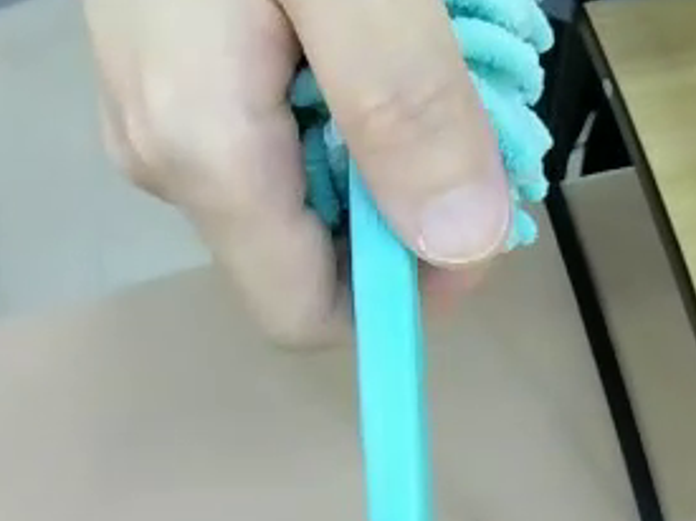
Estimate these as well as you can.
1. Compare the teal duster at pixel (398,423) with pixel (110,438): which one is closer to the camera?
The teal duster at pixel (398,423).
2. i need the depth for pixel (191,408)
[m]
Approximately 0.460 meters.
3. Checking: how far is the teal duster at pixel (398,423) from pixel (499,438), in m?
Approximately 0.322 meters.
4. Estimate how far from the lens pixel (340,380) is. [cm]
Approximately 45.7 centimeters.
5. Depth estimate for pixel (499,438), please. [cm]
Approximately 43.7 centimeters.
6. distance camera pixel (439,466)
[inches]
Approximately 17.1 inches.
